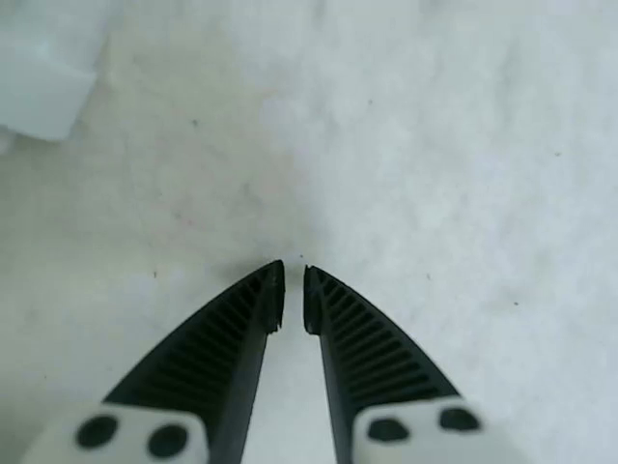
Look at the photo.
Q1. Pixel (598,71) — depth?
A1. Around 0.121 m.

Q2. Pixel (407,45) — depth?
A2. Around 0.117 m.

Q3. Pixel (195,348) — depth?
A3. Around 0.097 m.

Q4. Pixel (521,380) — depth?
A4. Around 0.151 m.

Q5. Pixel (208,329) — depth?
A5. Around 0.103 m.

